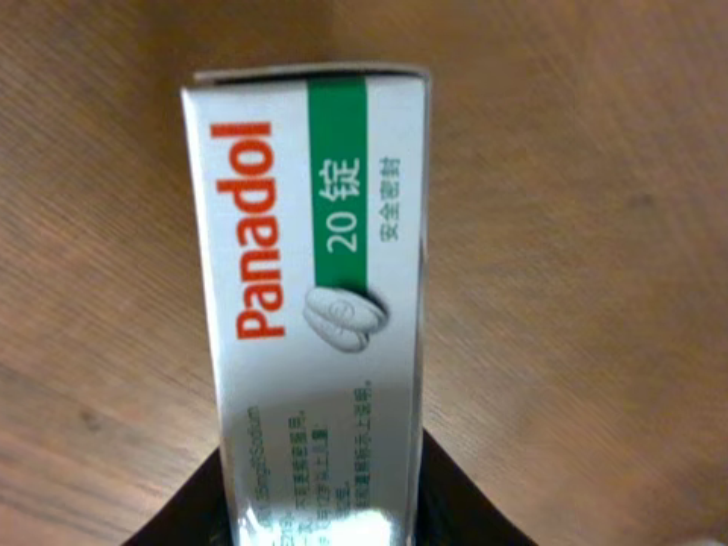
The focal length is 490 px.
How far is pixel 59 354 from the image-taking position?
0.352 feet

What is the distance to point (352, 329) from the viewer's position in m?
0.061

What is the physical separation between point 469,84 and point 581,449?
0.400 ft

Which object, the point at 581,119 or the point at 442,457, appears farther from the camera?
the point at 581,119

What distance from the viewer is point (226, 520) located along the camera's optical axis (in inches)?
2.57

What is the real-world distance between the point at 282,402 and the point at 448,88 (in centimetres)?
7.9

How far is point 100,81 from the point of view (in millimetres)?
91

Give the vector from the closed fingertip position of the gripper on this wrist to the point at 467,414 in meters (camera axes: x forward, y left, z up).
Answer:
(0.049, -0.037, -0.007)

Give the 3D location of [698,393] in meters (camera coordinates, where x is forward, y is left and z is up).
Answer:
(0.170, -0.111, -0.040)

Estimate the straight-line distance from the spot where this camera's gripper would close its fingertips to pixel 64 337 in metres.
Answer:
0.065

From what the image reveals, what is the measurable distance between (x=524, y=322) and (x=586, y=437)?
0.177 feet

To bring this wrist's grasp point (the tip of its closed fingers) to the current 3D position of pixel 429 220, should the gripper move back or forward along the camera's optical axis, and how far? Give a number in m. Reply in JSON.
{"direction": "forward", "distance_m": 0.023}

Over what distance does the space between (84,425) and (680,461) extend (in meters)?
0.195

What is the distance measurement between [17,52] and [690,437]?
0.223m

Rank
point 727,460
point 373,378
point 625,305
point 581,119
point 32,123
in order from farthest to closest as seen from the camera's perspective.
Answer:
point 727,460, point 625,305, point 581,119, point 32,123, point 373,378

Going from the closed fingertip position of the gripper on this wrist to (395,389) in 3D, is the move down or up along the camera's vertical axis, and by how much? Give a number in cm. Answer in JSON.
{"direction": "up", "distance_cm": 1.9}

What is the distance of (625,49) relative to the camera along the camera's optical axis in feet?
0.388

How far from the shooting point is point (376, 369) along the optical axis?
0.206 ft

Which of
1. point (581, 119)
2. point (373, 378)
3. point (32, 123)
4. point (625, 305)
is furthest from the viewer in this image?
point (625, 305)

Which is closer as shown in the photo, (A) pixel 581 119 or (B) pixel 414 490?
(B) pixel 414 490

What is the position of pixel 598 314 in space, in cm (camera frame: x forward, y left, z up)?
(14.4, -6.7, -1.2)

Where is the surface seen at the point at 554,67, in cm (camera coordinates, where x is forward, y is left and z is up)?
(11.4, -4.3, 4.7)

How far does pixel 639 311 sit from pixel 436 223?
0.241 feet

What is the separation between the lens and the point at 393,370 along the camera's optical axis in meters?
0.063

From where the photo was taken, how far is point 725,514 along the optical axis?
20.1 centimetres

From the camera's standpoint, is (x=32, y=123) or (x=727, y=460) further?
(x=727, y=460)

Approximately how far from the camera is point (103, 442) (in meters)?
0.117
